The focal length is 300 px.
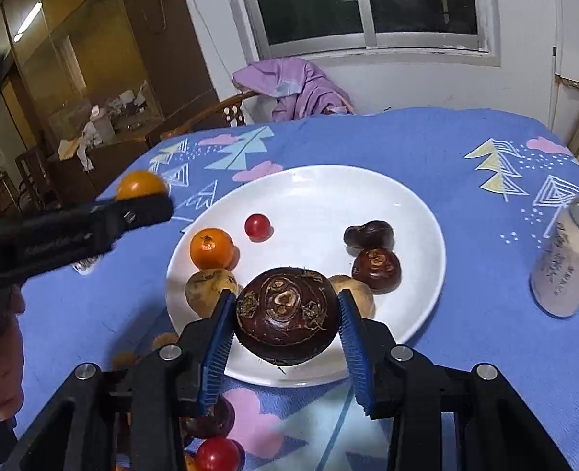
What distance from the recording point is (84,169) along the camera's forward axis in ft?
4.031

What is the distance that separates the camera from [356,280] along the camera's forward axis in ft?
0.723

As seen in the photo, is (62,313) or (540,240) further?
(62,313)

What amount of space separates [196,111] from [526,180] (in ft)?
4.350

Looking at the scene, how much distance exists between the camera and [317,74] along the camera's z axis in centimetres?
94.9

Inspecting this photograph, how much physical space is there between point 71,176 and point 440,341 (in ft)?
5.975

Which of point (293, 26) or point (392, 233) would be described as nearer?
point (392, 233)

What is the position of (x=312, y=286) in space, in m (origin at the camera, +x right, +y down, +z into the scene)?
(0.009, 0.020, 0.115)

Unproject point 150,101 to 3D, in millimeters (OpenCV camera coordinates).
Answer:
(-605, -574, 1088)

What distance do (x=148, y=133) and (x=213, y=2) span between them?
71.9 centimetres

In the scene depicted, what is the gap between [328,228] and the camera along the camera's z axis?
31.1 centimetres

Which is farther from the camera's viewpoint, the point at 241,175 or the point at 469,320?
the point at 241,175

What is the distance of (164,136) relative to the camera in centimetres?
100.4

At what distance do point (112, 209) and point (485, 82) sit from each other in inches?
54.81

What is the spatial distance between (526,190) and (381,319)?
10.36 inches

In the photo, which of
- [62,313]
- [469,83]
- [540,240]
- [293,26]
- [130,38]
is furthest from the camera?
[293,26]

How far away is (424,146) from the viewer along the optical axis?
0.392m

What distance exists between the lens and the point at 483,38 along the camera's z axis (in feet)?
2.860

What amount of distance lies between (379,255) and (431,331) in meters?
0.077

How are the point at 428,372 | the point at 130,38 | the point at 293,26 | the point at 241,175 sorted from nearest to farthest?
the point at 428,372, the point at 241,175, the point at 130,38, the point at 293,26

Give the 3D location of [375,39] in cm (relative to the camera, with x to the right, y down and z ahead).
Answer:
(38.9, -87.6, 107.8)

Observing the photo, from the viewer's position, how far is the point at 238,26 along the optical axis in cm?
112.4

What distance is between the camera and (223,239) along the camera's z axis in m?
0.281
